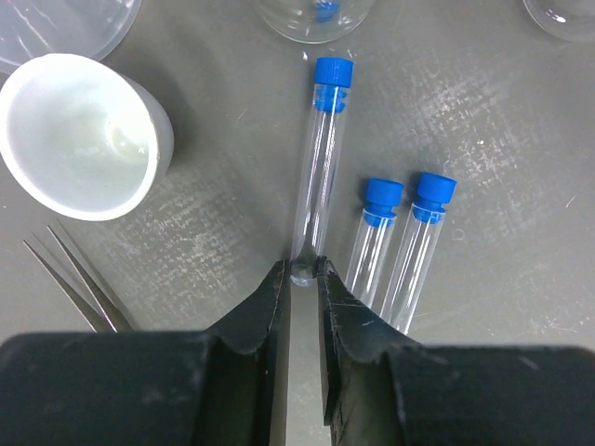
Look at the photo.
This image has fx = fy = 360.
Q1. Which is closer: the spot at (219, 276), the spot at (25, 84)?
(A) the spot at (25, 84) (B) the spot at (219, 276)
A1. A

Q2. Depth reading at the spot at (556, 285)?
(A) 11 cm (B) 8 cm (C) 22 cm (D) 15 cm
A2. D

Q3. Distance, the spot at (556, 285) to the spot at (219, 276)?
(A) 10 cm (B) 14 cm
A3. B

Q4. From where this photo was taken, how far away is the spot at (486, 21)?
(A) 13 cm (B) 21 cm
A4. A

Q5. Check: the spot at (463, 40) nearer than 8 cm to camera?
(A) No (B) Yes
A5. A

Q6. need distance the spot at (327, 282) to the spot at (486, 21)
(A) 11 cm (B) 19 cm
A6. A

